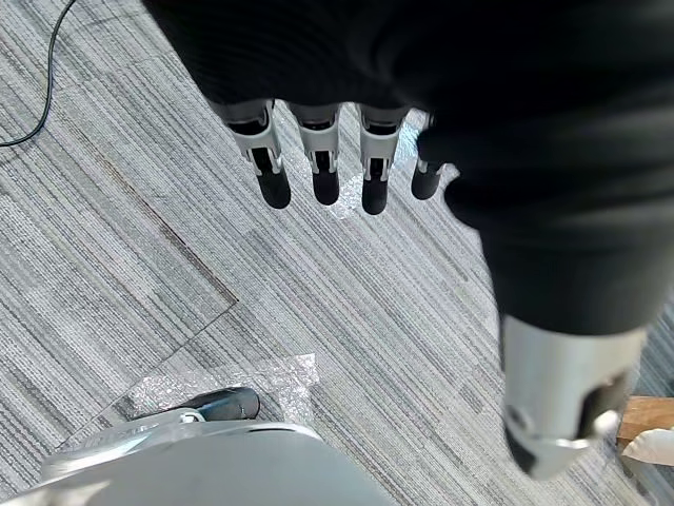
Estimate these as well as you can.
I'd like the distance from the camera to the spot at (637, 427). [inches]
29.9
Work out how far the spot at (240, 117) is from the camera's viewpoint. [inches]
4.4
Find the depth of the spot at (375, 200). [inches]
7.0
